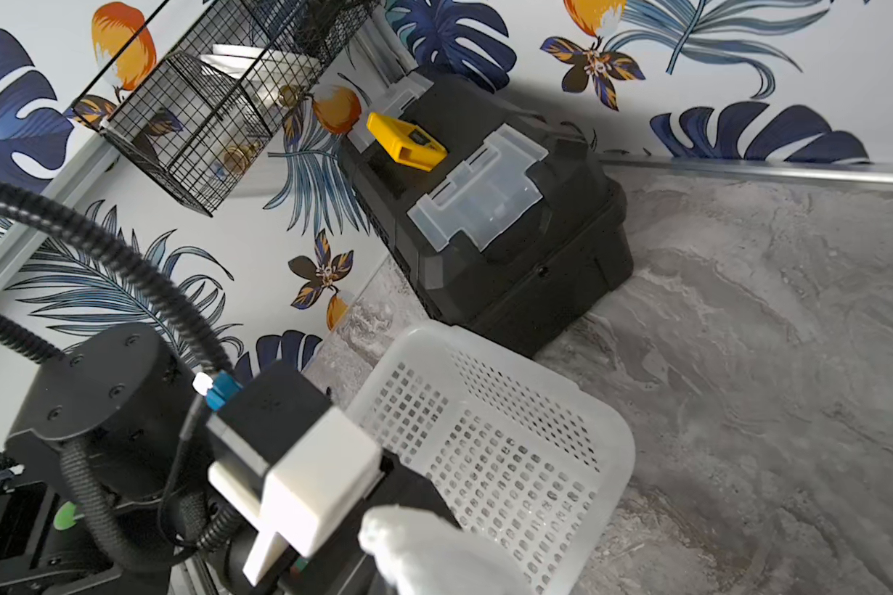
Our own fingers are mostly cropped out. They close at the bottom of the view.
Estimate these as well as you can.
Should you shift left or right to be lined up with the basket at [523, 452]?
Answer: Right.
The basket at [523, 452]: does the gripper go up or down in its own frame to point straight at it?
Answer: Down.
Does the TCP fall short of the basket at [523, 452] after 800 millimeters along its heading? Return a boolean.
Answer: False
